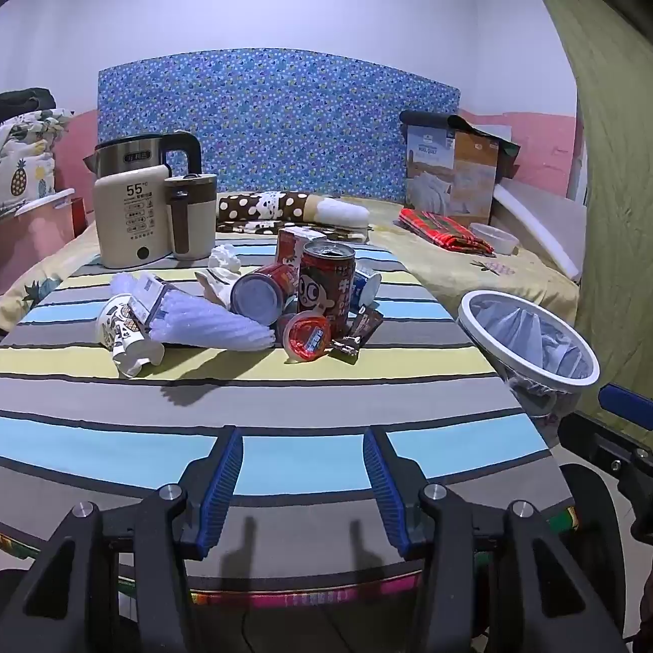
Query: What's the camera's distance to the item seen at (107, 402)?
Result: About 207 mm.
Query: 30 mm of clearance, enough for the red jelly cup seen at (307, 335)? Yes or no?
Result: No.
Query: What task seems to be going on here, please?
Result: A two-armed robot seems to be about to clear rubbish from a table, perhaps into the nearby bin.
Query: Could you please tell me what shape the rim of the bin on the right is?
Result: Round
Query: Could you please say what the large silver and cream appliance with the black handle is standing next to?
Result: It is standing next to a smaller cream and brown container with a handle.
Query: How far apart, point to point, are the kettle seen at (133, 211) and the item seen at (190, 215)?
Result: About 98 mm.
